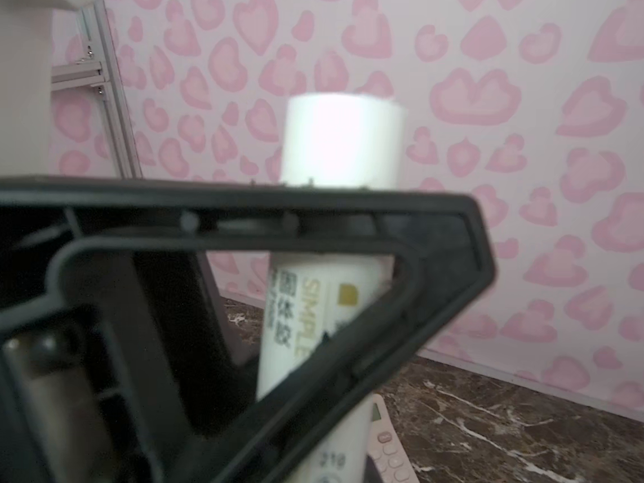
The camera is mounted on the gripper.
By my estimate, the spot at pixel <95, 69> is 61.2 centimeters from the camera.
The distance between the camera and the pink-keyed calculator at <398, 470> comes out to 44.7 centimeters.
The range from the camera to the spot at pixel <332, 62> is 52.3 centimeters.
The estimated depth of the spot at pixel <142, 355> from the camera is 6.1 centimeters.
